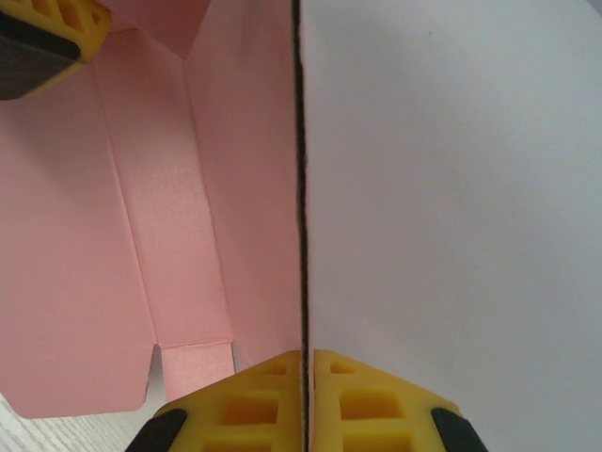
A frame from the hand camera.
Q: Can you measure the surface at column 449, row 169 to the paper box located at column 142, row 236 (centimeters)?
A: ~22.1 centimeters.
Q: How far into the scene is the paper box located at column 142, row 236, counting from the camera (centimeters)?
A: ~19.3 centimeters.
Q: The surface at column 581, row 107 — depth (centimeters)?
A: ~32.1 centimeters.
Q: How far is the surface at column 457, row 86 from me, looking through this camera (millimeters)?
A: ~298 millimeters.
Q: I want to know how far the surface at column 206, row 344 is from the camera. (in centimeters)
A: ~20.5 centimeters.
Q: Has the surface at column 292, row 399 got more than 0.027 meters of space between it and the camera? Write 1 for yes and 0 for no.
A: 1
